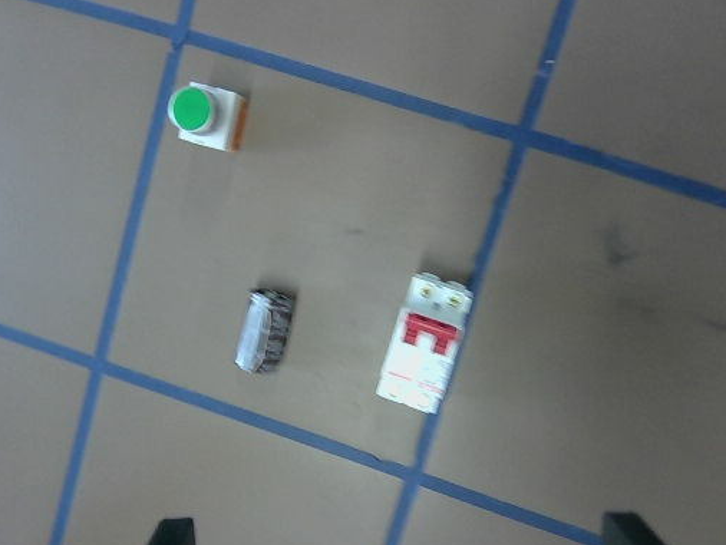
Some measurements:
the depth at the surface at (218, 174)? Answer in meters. 0.465 meters
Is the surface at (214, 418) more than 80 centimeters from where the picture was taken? Nope
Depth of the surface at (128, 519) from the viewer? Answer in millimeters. 495 millimeters
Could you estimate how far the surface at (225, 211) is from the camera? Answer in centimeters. 46.6 centimeters
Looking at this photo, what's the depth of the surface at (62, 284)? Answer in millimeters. 484 millimeters
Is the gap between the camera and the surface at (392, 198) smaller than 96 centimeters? Yep
